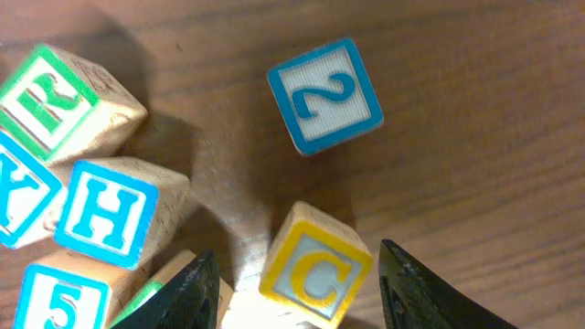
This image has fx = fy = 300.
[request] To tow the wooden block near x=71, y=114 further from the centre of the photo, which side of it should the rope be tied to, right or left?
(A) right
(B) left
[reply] B
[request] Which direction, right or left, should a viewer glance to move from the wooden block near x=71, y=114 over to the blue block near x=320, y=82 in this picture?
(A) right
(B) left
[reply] A
